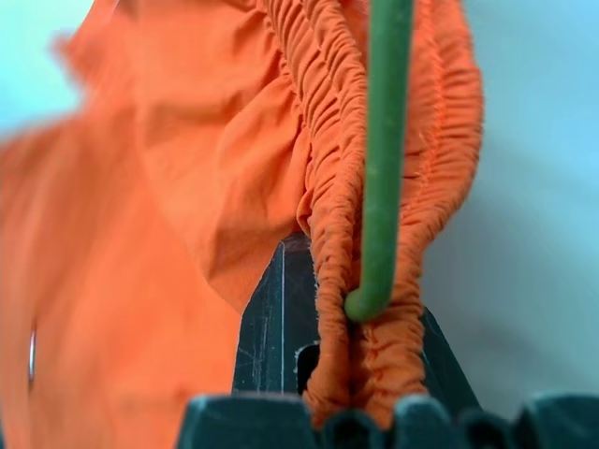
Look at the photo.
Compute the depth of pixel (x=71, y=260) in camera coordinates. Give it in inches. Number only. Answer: 8.6
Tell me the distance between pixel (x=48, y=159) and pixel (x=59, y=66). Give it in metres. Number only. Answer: 0.082
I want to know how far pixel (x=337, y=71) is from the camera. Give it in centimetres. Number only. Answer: 8.2
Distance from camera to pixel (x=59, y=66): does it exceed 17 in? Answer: no
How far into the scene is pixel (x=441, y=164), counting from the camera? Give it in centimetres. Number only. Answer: 6.8
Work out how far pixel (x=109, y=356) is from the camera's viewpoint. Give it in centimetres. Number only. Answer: 19.2
